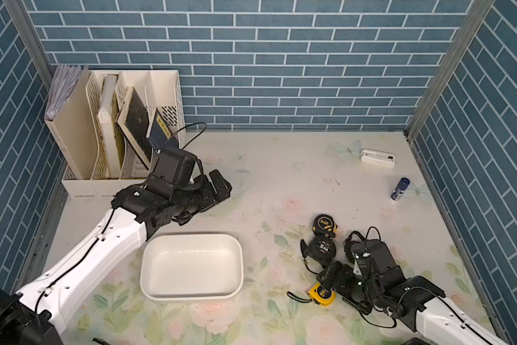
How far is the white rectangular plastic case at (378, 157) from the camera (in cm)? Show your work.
Edge pixels: (360, 153), (395, 161)
Actual size ~ 11.6 cm
Size in the image = sqrt((395 - 360)**2 + (161 - 153)**2) = 36 px
Focal length ~ 350 px
Distance from the camera = focal length * actual size / size in the image = 350 * 11.6 / 36 = 112.8 cm
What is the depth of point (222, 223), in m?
1.007
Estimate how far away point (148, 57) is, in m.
1.047
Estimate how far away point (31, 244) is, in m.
1.011
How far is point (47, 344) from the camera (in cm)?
40.0
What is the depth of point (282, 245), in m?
0.964
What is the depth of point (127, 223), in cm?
52.7
